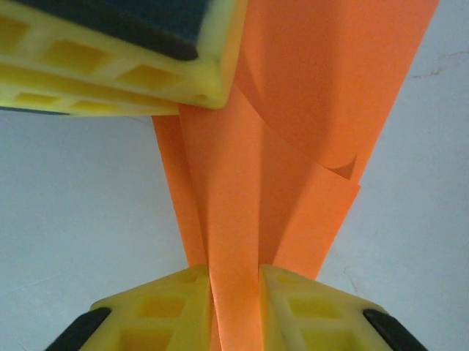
How should I move, left or right, to get my gripper in line with the paper at (293, 145)? Tell me briefly.

Right, judging by the image.

How far to go forward till I'm level with the paper at (293, 145)? Tell me briefly.

About 3.4 cm.

How much up or down, in gripper terms, separates the jaws' aim from the paper at (293, 145)? Tell me briefly.

A correction of 3.3 cm up.

